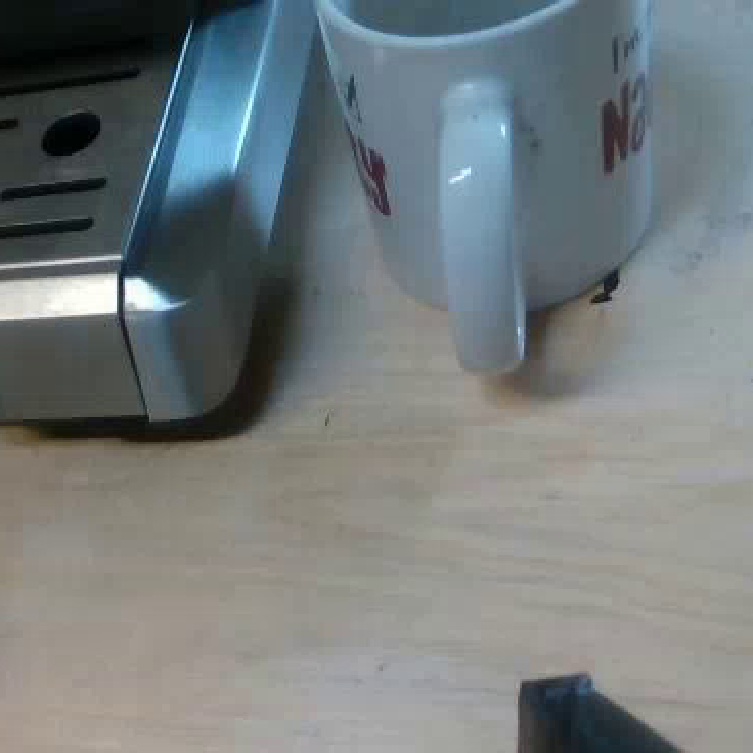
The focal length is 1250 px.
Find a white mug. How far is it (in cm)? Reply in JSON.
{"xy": [498, 113], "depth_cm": 29.4}
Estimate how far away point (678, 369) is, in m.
0.339
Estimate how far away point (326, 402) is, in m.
0.367
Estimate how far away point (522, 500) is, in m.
0.330
